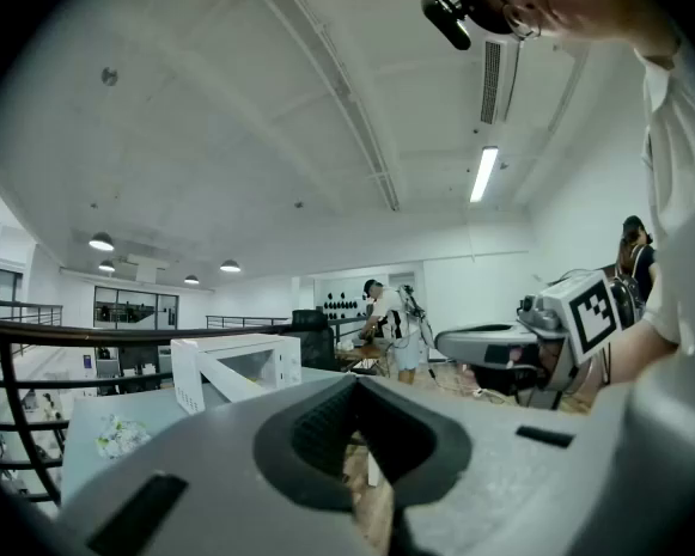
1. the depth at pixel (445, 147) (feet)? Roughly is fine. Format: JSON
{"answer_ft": 7}
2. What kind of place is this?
It is a large indoor room with white walls, a high white ceiling and dark railings.
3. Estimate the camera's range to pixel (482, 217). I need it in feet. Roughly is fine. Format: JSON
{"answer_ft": 11}
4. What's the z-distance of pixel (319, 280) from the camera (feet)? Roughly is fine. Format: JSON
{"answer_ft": 17}
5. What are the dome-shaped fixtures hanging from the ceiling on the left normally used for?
They are used to light the room.
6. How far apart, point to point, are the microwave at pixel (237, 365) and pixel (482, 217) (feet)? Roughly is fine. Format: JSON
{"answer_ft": 15}
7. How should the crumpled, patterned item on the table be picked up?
Pinch a raised fold and lift
